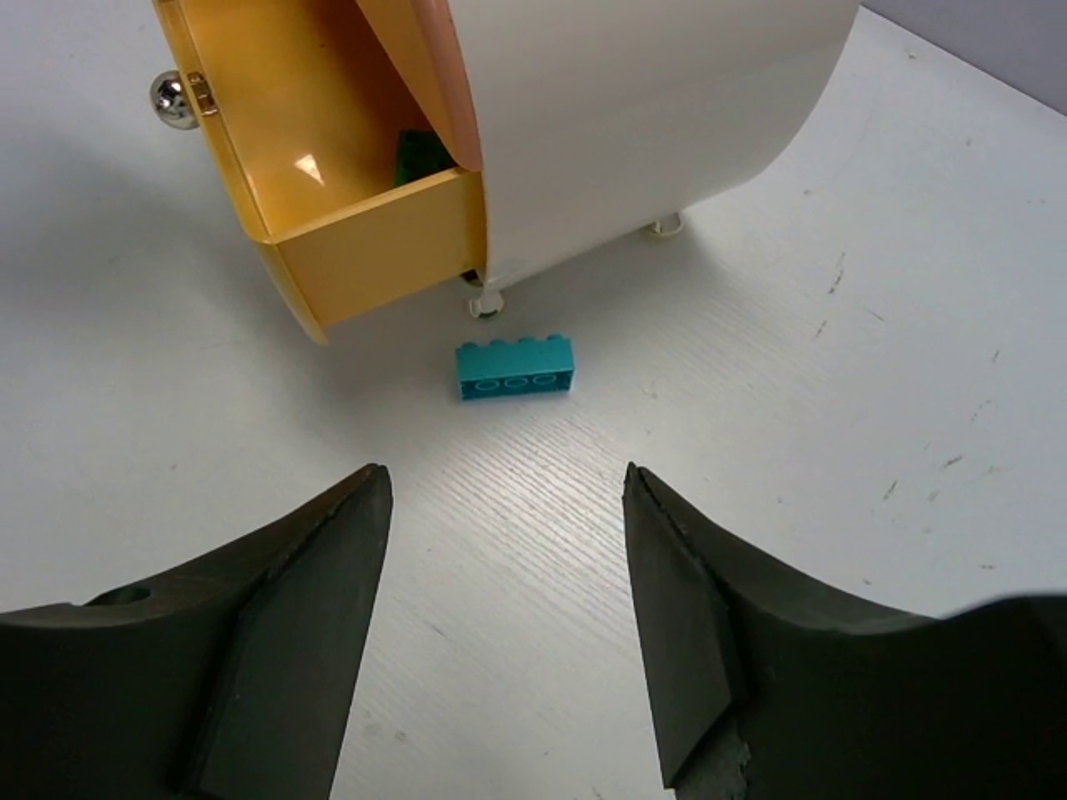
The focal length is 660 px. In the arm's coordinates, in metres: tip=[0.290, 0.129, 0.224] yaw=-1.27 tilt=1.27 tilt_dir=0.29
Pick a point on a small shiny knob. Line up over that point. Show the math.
Small shiny knob: pixel (172, 107)
Going straight down, the gripper lands at: (505, 588)
Gap right in the image ≈ -0.142 m
Gap up in the image ≈ 0.174 m
Image right, in the arm's axes = (cos(yaw), sin(yaw)) = (cos(-1.27), sin(-1.27)) = (0.296, -0.955)
Image up, in the arm's axes = (-sin(yaw), cos(yaw)) = (0.955, 0.296)
Move = gap right × image right + gap up × image up = -0.142 × (0.296, -0.955) + 0.174 × (0.955, 0.296) = (0.124, 0.187) m
Goal = tip + move = (0.290, 0.129) + (0.124, 0.187) = (0.414, 0.316) m
Distance to move = √(0.124² + 0.187²) = 0.224 m
Already lined up (within 0.02 m)? 0.224 ≥ 0.02, so no
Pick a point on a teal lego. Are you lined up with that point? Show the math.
Teal lego: pixel (497, 367)
Going straight down, the gripper lands at: (505, 588)
Gap right in the image ≈ -0.007 m
Gap up in the image ≈ 0.112 m
Image right, in the arm's axes = (cos(yaw), sin(yaw)) = (cos(-1.27), sin(-1.27)) = (0.296, -0.955)
Image up, in the arm's axes = (-sin(yaw), cos(yaw)) = (0.955, 0.296)
Move = gap right × image right + gap up × image up = -0.007 × (0.296, -0.955) + 0.112 × (0.955, 0.296) = (0.105, 0.040) m
Goal = tip + move = (0.290, 0.129) + (0.105, 0.040) = (0.395, 0.169) m
Distance to move = √(0.105² + 0.040²) = 0.112 m
Lined up (within 0.02 m)? 0.112 ≥ 0.02, so no
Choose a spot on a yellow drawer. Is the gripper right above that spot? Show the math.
Yellow drawer: pixel (302, 107)
Going straight down, the gripper lands at: (505, 588)
Gap right in the image ≈ -0.104 m
Gap up in the image ≈ 0.214 m
Image right, in the arm's axes = (cos(yaw), sin(yaw)) = (cos(-1.27), sin(-1.27)) = (0.296, -0.955)
Image up, in the arm's axes = (-sin(yaw), cos(yaw)) = (0.955, 0.296)
Move = gap right × image right + gap up × image up = -0.104 × (0.296, -0.955) + 0.214 × (0.955, 0.296) = (0.174, 0.163) m
Goal = tip + move = (0.290, 0.129) + (0.174, 0.163) = (0.464, 0.292) m
Distance to move = √(0.174² + 0.163²) = 0.238 m
Lined up (within 0.02 m)? 0.238 ≥ 0.02, so no
